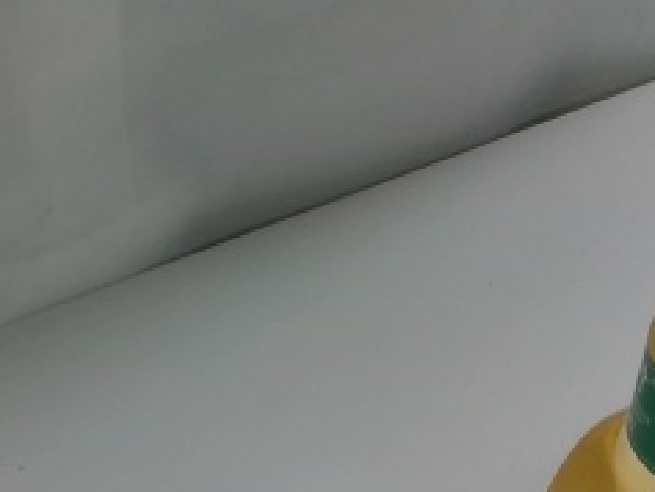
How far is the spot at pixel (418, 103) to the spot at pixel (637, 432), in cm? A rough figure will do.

35 cm.

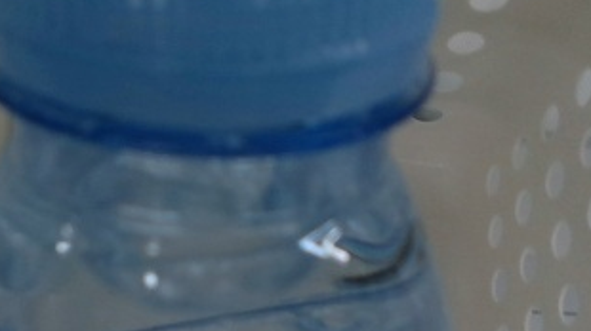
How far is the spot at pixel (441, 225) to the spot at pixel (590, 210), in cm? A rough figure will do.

5 cm.

